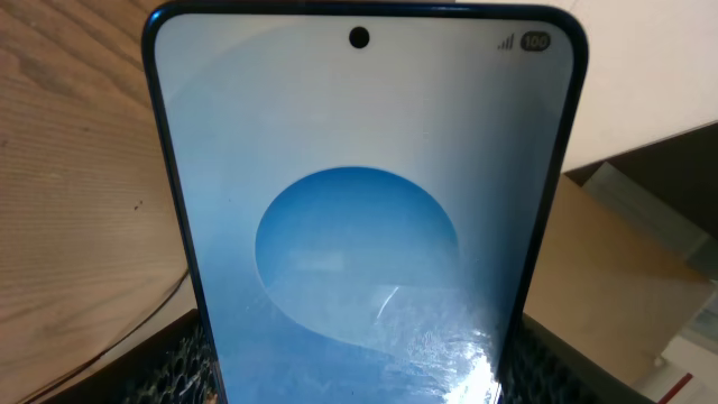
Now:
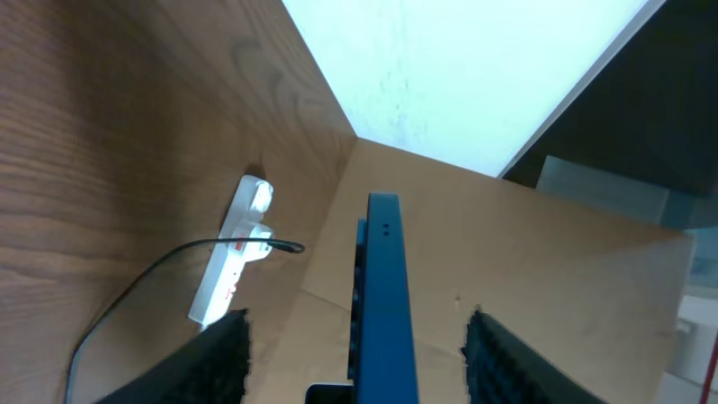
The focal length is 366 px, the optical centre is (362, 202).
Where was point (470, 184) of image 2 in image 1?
hidden
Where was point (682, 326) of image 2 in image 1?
[657, 360]
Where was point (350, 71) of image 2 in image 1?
hidden
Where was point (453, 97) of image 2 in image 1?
hidden
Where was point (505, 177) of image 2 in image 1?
[565, 173]
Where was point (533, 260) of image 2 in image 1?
[560, 257]
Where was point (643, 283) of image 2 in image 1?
[649, 309]
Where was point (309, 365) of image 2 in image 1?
hidden
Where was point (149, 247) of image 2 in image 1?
hidden
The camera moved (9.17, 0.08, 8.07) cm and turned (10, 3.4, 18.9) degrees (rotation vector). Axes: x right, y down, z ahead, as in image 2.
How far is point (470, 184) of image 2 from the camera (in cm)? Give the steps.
Match in image 1: hidden, so can't triangulate
Depth ≈ 84.4 cm
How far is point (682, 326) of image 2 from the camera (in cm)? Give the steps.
Match in image 1: (657, 360)
Lens distortion: small
Corrected for the turn = (657, 360) rotated by (-10, -3.4, -18.9) degrees = (687, 324)
Shift in x = 687 - 682 = 5 px, too small to triangulate
Depth ≈ 247.5 cm
